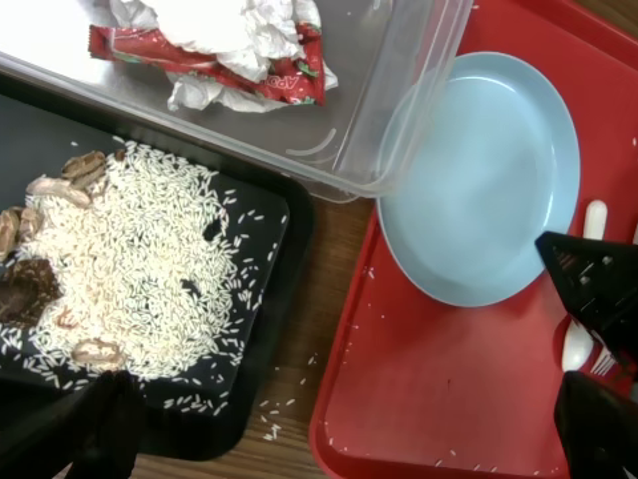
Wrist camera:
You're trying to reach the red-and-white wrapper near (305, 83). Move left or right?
The answer is left.

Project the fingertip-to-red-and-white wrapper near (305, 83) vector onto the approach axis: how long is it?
Something like 220 millimeters.

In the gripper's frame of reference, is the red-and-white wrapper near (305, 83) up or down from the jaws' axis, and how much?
You need 41 millimeters up.

